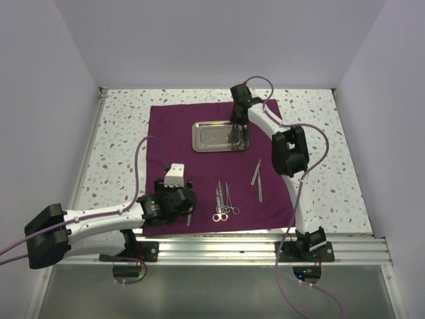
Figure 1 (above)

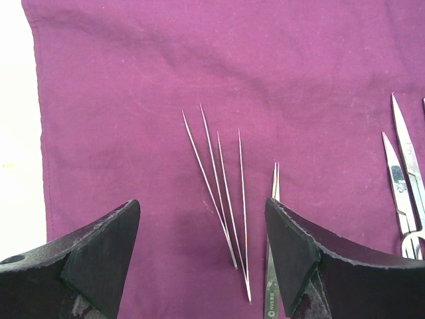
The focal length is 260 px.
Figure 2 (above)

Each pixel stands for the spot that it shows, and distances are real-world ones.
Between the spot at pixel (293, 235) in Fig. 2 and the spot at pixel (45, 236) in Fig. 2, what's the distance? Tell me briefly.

About 20.1 cm apart.

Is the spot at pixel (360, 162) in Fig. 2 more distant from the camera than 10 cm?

yes

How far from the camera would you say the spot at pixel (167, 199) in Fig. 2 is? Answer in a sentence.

The camera is 20.5 cm from the spot at pixel (167, 199) in Fig. 2.

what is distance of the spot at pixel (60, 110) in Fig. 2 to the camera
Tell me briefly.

Around 21.6 cm.

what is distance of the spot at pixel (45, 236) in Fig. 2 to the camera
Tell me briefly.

Looks like 20.6 cm.

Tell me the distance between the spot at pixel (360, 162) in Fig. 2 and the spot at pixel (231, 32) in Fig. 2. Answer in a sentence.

That's roughly 15.0 cm.

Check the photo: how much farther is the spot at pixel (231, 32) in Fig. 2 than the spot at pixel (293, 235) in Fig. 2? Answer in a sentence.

That's about 11.9 cm.

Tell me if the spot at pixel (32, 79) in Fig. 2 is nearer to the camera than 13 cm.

no

